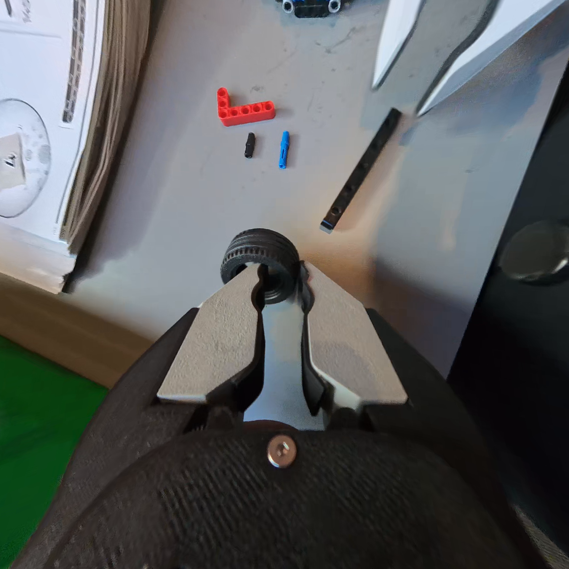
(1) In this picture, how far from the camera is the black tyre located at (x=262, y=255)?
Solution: Approx. 11.9 cm
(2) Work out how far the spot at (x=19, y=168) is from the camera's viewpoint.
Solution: Approx. 17.4 cm
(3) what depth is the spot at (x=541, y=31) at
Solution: Approx. 15.0 cm
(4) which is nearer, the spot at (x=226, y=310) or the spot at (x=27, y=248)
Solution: The spot at (x=226, y=310)
